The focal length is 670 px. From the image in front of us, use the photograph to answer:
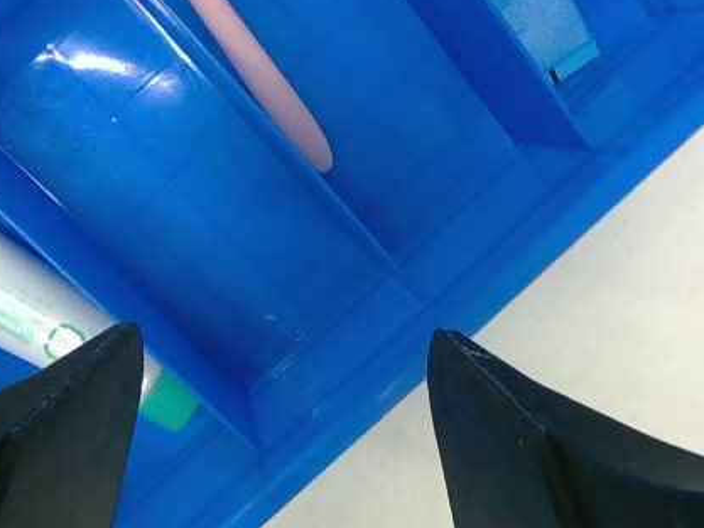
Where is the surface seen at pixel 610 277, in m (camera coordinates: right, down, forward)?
(0.124, 0.006, 0.331)

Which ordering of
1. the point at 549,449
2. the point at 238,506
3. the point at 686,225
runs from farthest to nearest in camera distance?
1. the point at 686,225
2. the point at 238,506
3. the point at 549,449

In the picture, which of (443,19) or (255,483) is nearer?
(255,483)

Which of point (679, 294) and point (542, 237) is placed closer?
point (542, 237)

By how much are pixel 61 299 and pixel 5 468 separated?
0.18 m

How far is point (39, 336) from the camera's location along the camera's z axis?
0.24m

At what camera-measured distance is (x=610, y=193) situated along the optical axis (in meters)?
0.23

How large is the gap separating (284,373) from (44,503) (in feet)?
0.63

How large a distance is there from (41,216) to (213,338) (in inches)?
3.50

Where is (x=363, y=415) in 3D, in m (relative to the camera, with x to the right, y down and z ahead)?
(0.004, 0.050, 0.220)

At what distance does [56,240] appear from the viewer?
231 millimetres

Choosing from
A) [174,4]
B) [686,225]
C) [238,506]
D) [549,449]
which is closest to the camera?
[549,449]

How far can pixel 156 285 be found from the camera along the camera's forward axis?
0.899 ft

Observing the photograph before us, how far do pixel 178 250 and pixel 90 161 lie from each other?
5.0cm

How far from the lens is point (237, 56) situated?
0.22 m

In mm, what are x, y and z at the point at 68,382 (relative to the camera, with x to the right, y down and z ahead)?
(-45, 19, 102)

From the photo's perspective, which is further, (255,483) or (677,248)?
(677,248)

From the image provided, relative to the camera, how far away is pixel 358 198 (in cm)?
28.8

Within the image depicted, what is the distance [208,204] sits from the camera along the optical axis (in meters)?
0.27

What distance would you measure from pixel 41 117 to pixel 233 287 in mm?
103

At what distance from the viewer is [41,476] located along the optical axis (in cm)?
8.7

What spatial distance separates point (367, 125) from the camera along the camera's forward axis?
28.1 centimetres

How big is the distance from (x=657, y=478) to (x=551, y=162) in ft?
0.67
